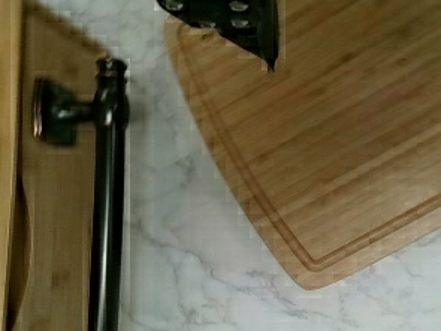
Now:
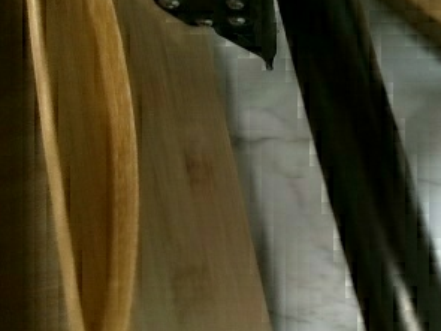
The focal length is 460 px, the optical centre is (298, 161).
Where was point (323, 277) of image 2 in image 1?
[177, 321]
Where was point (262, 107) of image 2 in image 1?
[169, 230]
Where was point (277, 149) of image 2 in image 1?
[171, 253]
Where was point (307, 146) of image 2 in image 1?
[185, 256]
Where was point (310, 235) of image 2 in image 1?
[176, 300]
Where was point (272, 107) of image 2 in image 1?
[174, 232]
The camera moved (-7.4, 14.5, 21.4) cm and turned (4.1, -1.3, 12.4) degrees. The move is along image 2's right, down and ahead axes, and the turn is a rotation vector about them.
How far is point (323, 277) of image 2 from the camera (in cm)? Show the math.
Same point in image 1: (177, 321)
Lens distortion: small
Corrected for the turn = (177, 321) rotated by (-4.1, 1.3, -12.4) degrees = (226, 380)
Parallax in y = 380 − 277 = 103 px
Pixels from centre = 380 − 161 = 219 px
Depth = (focal length × move down − pixels from centre × move ahead) / parallax = (460 × 14.5 − 219 × 21.4) / 103 = (6670 − 4686.6) / 103 = 1983.4 / 103 = 19.3 cm
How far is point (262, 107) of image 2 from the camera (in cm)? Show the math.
Same point in image 1: (169, 230)
Lens distortion: small
Corrected for the turn = (169, 230) rotated by (-4.1, 1.3, -12.4) degrees = (200, 289)
Parallax in y = 289 − 107 = 182 px
Pixels from centre = 289 − 161 = 128 px
Depth = (focal length × move down − pixels from centre × move ahead) / parallax = (460 × 14.5 − 128 × 21.4) / 182 = (6670 − 2739.2) / 182 = 3930.8 / 182 = 21.6 cm
